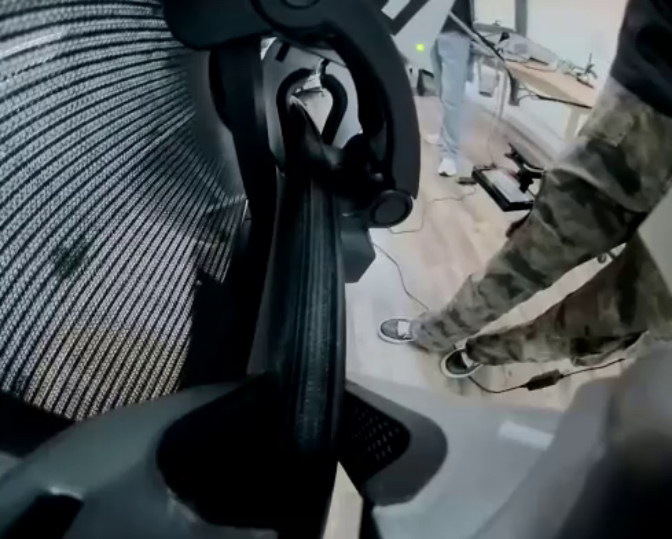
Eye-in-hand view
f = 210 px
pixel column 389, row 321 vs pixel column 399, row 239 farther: pixel column 399, row 239
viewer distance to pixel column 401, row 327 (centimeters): 90.0
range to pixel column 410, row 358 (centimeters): 83.3
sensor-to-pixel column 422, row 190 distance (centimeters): 128.3
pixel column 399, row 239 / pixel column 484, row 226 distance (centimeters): 52.0
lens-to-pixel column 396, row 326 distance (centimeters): 90.5
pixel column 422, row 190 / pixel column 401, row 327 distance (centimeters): 89.5
